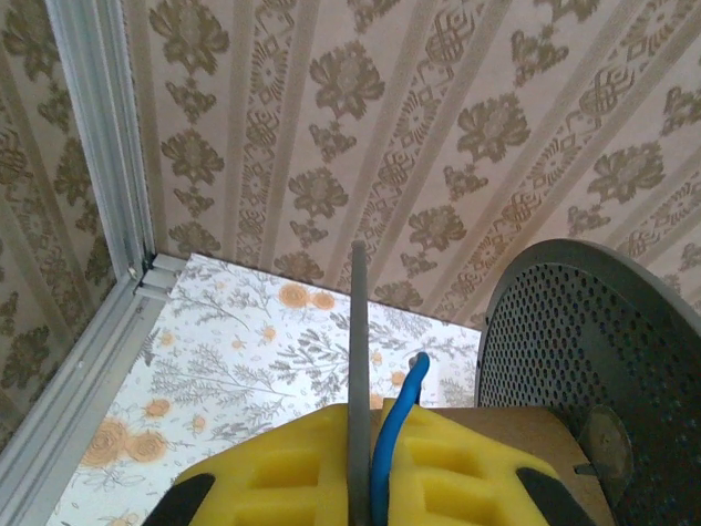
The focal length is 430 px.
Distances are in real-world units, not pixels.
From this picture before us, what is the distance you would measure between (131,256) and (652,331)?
0.59m

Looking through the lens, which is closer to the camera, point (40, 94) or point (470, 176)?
point (40, 94)

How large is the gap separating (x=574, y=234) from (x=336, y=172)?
0.895 ft

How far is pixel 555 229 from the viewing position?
0.47m

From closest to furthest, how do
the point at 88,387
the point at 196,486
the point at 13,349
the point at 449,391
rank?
the point at 196,486, the point at 13,349, the point at 88,387, the point at 449,391

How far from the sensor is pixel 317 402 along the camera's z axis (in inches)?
19.53

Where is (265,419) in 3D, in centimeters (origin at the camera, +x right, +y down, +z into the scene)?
(-9.3, 17.0, 47.0)

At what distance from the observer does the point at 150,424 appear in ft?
1.44

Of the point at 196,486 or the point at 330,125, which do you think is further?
the point at 330,125

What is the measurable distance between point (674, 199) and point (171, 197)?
1.808 feet

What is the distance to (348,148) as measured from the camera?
0.44 meters

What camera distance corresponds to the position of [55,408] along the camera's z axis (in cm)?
45.7

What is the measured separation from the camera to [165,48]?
0.39 metres

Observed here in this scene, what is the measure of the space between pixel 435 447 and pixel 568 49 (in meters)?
0.37

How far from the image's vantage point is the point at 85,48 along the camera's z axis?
366 mm

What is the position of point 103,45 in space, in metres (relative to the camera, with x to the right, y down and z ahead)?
(-0.214, -0.188, 0.373)

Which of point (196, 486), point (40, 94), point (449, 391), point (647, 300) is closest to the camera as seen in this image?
point (196, 486)

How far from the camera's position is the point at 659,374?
0.09 meters

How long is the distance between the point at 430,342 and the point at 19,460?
47.2 cm

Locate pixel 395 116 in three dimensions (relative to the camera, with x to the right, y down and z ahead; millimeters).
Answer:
(43, -137, 405)

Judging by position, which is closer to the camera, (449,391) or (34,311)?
(34,311)

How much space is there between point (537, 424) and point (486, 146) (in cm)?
33.7

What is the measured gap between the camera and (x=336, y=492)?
0.06 meters
